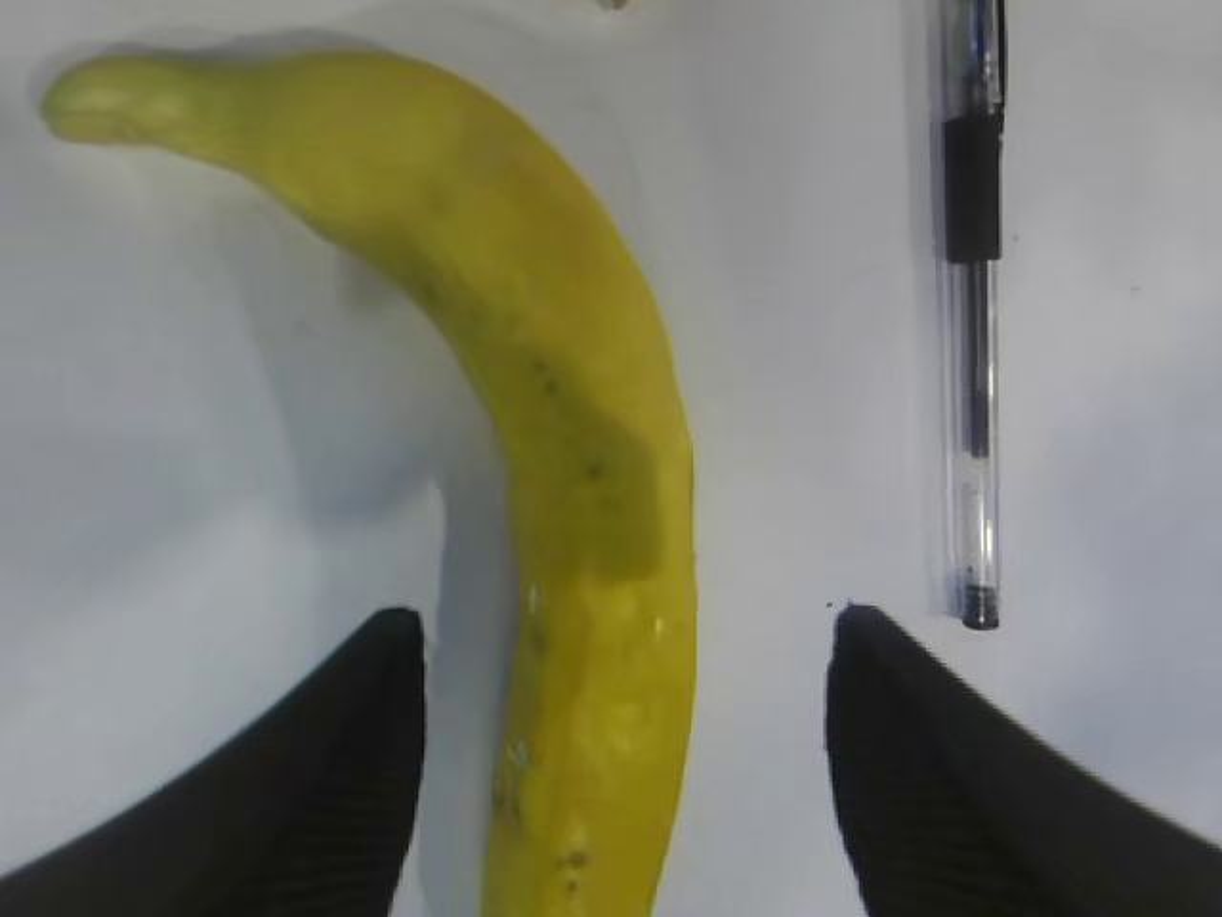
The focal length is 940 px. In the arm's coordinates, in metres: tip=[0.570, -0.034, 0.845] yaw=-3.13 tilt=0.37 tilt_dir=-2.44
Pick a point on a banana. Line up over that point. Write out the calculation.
Banana: at (571, 438)
Going straight down, the gripper lands at: (568, 595)
Gap right in the picture ≈ 0.000 m
Gap up in the picture ≈ 0.026 m
Picture right, in the arm's axes = (cos(yaw), sin(yaw)) = (cos(-3.13), sin(-3.13)) = (-1.000, -0.012)
Picture up, in the arm's axes = (-sin(yaw), cos(yaw)) = (0.012, -1.000)
Move = gap right × picture right + gap up × picture up = 0.000 × (-1.000, -0.012) + 0.026 × (0.012, -1.000) = (0.000, -0.026) m
Target = tip + move = (0.570, -0.034) + (0.000, -0.026) = (0.570, -0.060) m
Length of the move = √(0.000² + (-0.026)²) = 0.026 m
Lined up before moving (within 0.02 m)? 0.026 ≥ 0.02, so no
